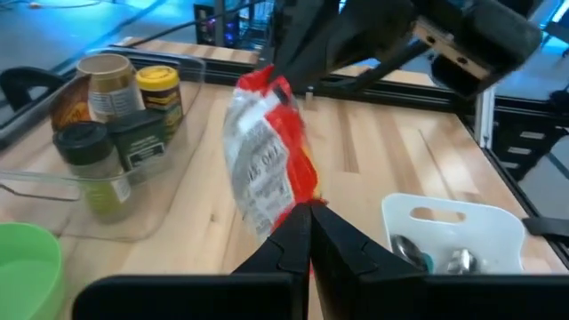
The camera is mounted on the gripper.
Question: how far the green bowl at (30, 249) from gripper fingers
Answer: 30.3cm

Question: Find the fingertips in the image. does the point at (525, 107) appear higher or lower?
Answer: higher

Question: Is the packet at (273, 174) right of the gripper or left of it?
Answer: left

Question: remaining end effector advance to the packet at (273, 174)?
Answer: 3.3cm

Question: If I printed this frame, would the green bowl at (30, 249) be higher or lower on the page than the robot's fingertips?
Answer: lower

